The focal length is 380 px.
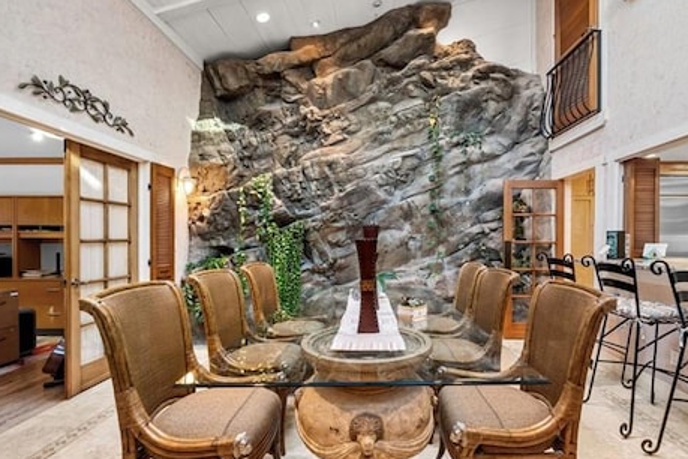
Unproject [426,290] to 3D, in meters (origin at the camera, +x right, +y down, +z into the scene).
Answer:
(0.98, 0.72, 4.25)

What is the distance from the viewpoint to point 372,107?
212 inches

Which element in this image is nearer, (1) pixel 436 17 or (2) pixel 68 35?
(2) pixel 68 35

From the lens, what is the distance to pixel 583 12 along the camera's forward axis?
3.82 metres

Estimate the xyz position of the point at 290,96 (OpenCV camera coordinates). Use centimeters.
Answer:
(-72, -185, 559)

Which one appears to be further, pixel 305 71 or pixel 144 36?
pixel 305 71

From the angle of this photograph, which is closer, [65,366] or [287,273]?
[65,366]

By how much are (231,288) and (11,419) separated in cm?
185

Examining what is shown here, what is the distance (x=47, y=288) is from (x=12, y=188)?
4.96ft

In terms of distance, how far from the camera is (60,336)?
203 inches

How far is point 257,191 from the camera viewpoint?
5.24m

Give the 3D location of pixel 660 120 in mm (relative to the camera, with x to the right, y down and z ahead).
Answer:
(2358, -802, 2646)

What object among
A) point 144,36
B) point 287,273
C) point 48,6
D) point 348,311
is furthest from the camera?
point 287,273

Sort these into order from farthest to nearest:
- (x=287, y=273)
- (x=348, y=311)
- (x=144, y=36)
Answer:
(x=287, y=273)
(x=144, y=36)
(x=348, y=311)

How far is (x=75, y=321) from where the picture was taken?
3146 mm

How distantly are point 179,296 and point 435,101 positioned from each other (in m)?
4.45

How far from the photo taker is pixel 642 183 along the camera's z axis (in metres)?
3.05

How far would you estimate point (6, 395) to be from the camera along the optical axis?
314cm

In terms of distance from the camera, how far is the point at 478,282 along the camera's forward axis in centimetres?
241

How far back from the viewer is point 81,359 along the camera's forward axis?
3197 mm

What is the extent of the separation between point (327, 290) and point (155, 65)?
3.11m

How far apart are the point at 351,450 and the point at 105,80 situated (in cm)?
360

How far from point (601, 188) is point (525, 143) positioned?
1703 mm
